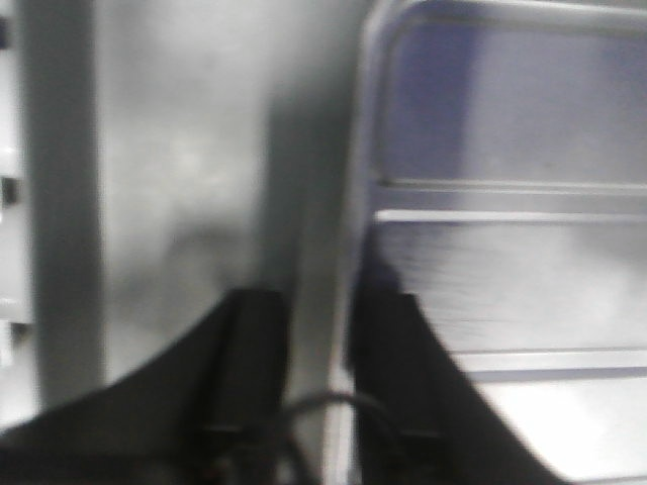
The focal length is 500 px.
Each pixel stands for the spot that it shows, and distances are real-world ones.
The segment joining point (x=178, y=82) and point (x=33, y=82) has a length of 1.1 inches.
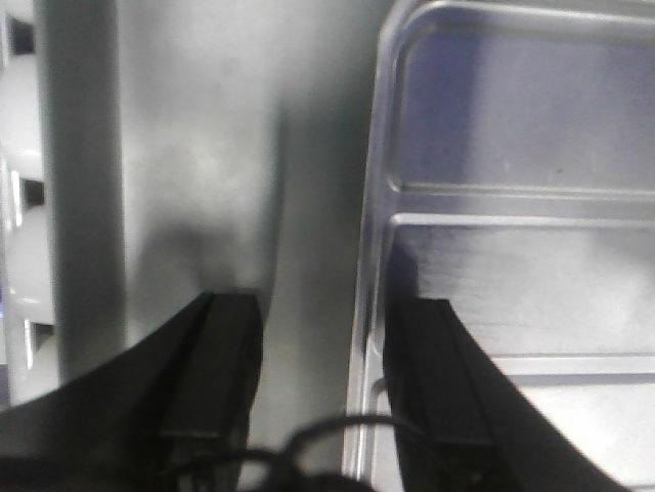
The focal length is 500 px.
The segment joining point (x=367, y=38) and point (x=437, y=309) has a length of 2.4 inches.
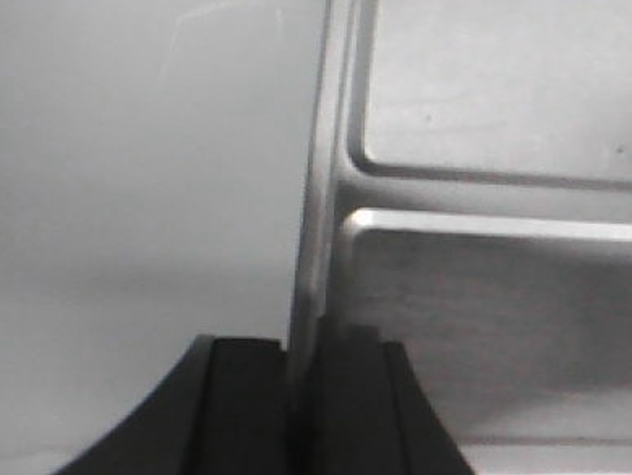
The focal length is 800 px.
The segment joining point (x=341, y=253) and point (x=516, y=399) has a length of 1.8 inches.
